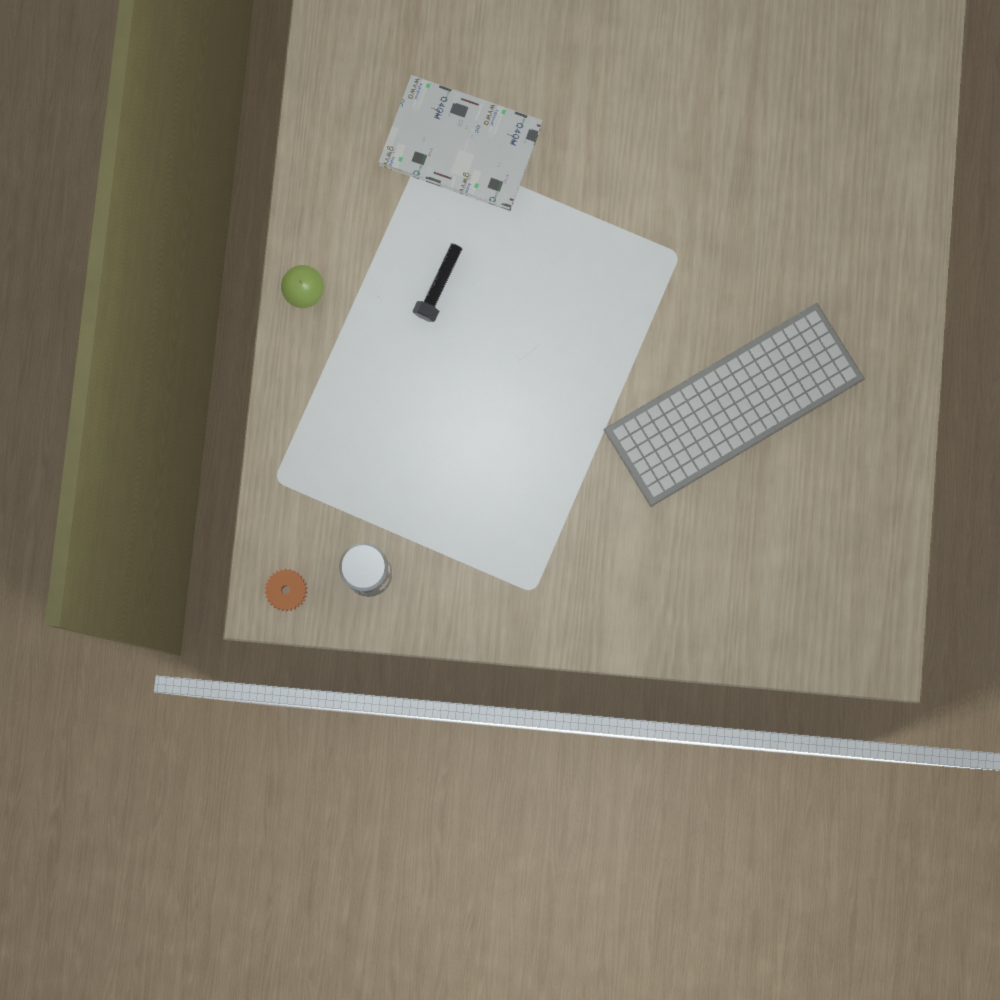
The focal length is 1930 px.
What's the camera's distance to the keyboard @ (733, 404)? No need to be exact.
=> about 9 ft
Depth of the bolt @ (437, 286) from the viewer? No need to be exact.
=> about 9 ft
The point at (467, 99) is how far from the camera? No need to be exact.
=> about 9 ft
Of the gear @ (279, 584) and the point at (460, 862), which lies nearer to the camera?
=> the gear @ (279, 584)
